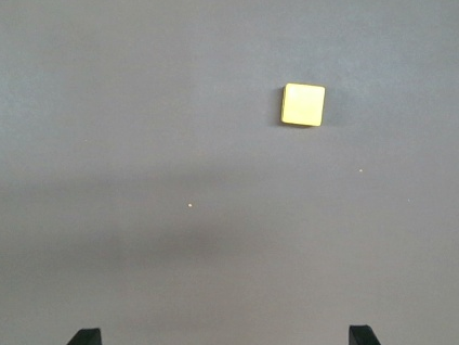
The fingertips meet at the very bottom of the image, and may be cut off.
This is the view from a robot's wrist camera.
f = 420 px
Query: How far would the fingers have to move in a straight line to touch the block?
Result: Approximately 40.9 cm
